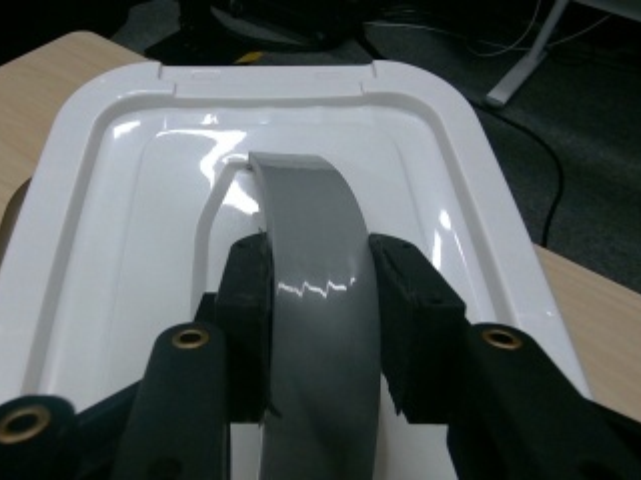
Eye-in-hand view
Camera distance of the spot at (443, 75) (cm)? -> Depth: 167.9 centimeters.
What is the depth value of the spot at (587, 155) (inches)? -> I'd estimate 57.8 inches.
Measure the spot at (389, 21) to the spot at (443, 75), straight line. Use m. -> That's roughly 0.423 meters.
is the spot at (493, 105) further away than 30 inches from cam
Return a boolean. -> true
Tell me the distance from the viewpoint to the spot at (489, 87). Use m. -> Approximately 1.657 meters.
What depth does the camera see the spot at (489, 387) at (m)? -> The spot at (489, 387) sits about 0.063 meters away.
